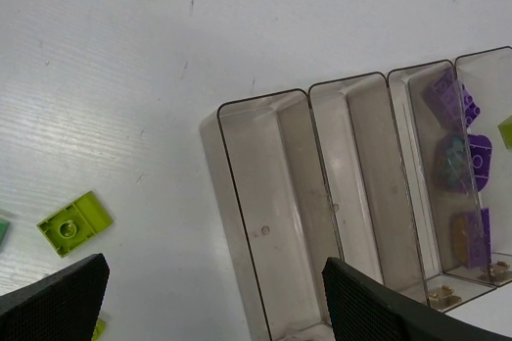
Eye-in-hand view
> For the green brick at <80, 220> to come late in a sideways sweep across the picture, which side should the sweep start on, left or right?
right
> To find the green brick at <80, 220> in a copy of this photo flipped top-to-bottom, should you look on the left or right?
left
